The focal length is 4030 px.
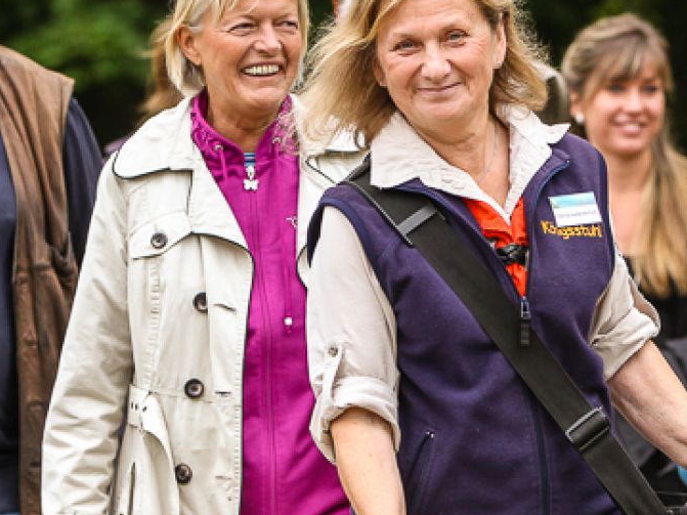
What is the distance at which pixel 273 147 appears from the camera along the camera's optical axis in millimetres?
9148

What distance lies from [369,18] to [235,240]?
3.24 ft

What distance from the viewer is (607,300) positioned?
7.87 m

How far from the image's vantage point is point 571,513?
24.6 ft

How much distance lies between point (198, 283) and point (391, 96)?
0.92m

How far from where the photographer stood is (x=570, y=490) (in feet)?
24.6

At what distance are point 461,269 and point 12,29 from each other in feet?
88.7

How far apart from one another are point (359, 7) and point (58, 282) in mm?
1892

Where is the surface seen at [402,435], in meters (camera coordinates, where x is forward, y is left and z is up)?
(7.55, -0.11, -0.33)

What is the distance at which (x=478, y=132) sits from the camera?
7821mm

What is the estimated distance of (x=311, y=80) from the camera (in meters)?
8.21

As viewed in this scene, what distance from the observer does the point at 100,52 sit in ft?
107

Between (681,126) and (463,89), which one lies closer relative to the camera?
(463,89)

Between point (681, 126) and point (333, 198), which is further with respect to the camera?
point (681, 126)

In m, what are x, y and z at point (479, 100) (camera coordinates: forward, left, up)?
(7.77, -0.26, 0.30)

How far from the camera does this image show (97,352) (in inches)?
347

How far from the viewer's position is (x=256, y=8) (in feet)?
29.4

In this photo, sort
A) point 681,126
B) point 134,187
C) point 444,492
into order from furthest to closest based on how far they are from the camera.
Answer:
point 681,126 > point 134,187 > point 444,492

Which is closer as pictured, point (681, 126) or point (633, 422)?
point (633, 422)

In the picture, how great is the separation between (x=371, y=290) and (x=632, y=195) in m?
5.08

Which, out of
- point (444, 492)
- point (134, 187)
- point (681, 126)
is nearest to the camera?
point (444, 492)

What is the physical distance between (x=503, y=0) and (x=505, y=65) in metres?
0.29

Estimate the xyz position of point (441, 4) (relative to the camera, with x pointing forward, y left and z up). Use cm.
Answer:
(769, -19, 48)
